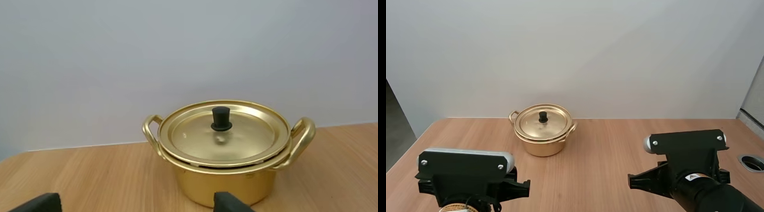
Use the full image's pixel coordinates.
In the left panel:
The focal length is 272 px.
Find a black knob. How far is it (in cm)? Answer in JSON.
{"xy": [220, 118], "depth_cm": 34.0}
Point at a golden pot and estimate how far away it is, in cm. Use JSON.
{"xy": [224, 178], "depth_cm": 29.3}
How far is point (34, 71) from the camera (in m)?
0.457
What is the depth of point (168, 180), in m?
0.394
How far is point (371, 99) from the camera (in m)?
0.460
